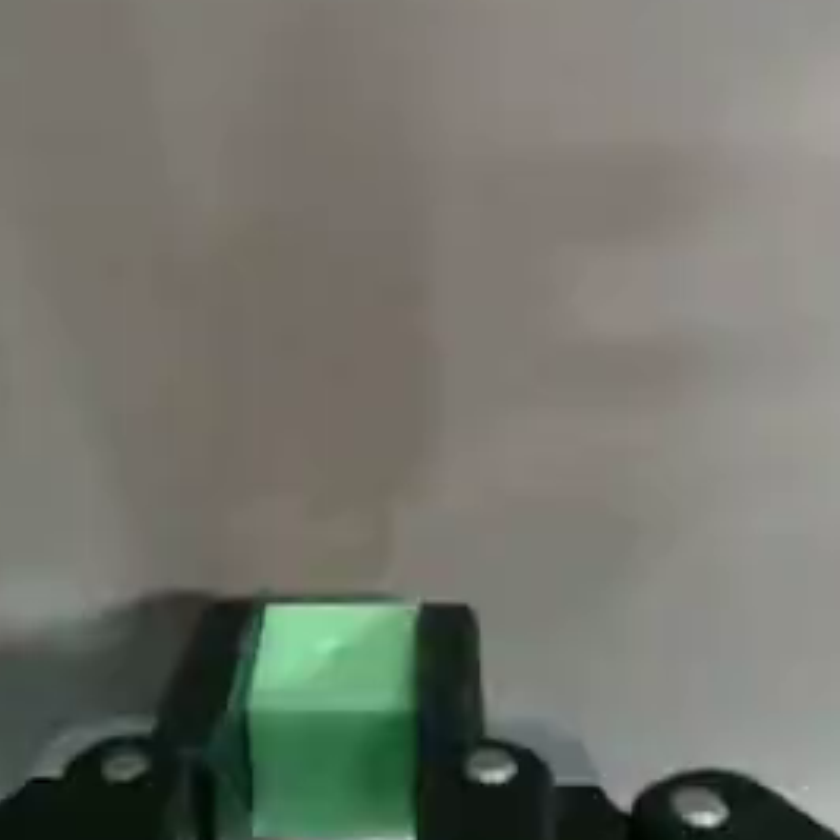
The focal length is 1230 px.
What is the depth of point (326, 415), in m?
0.155
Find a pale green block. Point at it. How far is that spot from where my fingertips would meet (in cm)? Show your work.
Where the fingertips would meet: at (344, 670), depth ≈ 15.6 cm
Pale green block: at (330, 699), depth ≈ 13.2 cm
Forward = object depth − fingertip depth = 13.2 − 15.6 = -2.4 cm
Right of the fingertips ≈ 0.0 cm
Down from the fingertips ≈ -0.5 cm
Distance = √(forward² + right² + down²) = √((-2.4)² + 0.0² + (-0.5)²) = 2.5 cm
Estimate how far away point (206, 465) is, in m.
0.156
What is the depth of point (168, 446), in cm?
15.5
